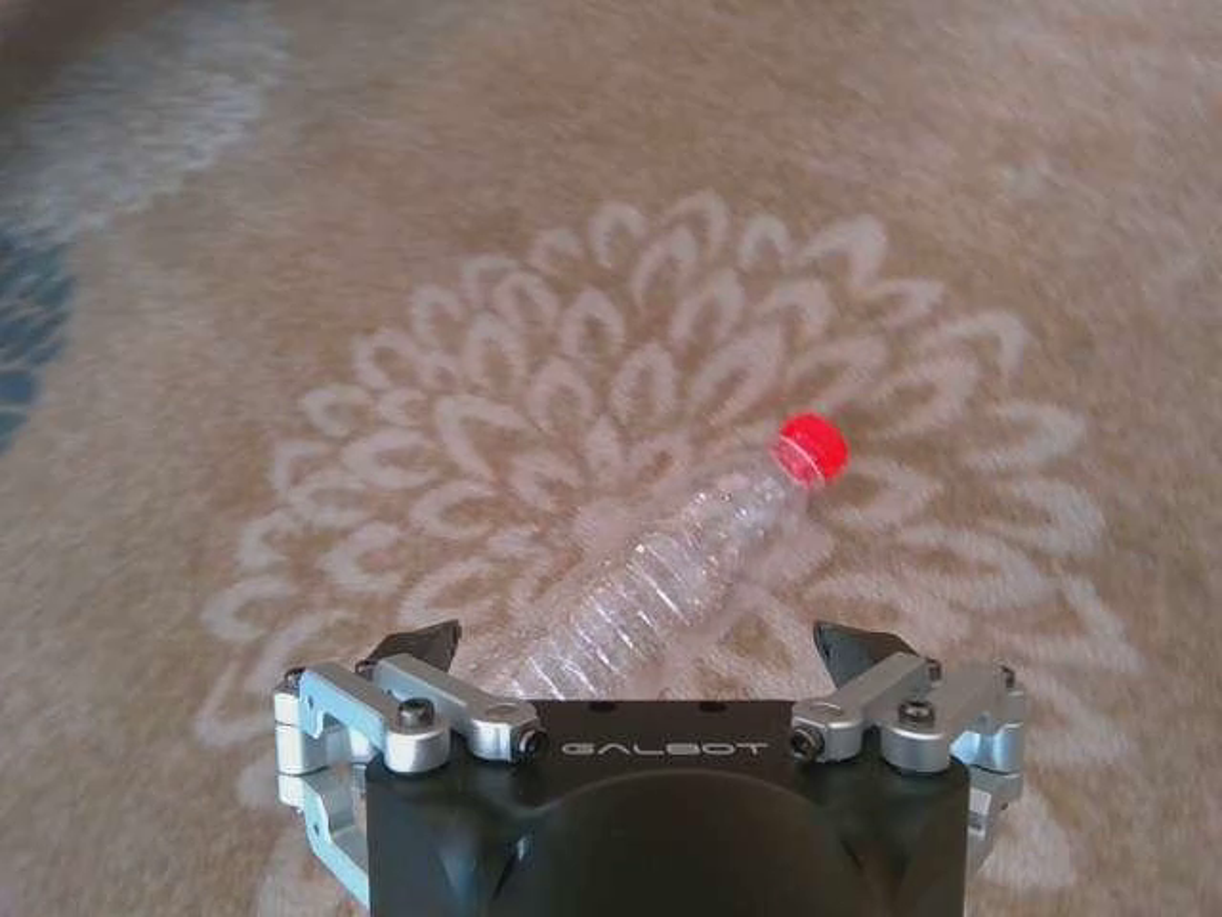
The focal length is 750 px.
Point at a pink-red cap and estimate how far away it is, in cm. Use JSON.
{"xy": [812, 449], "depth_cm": 32.5}
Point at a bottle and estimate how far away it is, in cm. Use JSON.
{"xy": [608, 625], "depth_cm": 29.4}
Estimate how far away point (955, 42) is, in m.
0.472
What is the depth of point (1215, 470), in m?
0.314
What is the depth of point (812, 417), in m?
0.328
